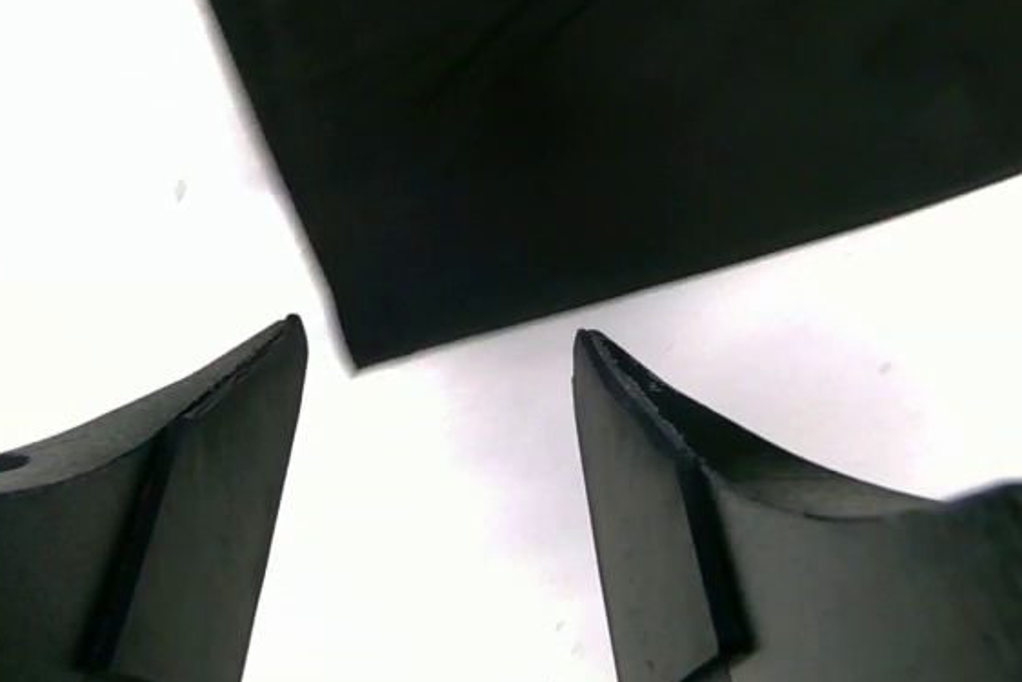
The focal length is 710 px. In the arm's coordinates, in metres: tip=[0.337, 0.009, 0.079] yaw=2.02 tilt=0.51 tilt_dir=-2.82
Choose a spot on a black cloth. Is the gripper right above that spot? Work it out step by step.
Black cloth: at (564, 62)
Spot straight below the gripper: (433, 234)
Gap right in the image ≈ 0.036 m
Gap up in the image ≈ 0.050 m
Image right, in the arm's axes = (cos(yaw), sin(yaw)) = (cos(2.02), sin(2.02)) = (-0.434, 0.901)
Image up, in the arm's axes = (-sin(yaw), cos(yaw)) = (-0.901, -0.434)
Move = gap right * image right + gap up * image up = 0.036 * (-0.434, 0.901) + 0.050 * (-0.901, -0.434) = (-0.061, 0.011) m
New position = tip + move = (0.337, 0.009) + (-0.061, 0.011) = (0.276, 0.020) m
Length of the move = sqrt((-0.061)^2 + 0.011^2) = 0.062 m
Lined up (within 0.02 m)? 0.062 >= 0.02, so no
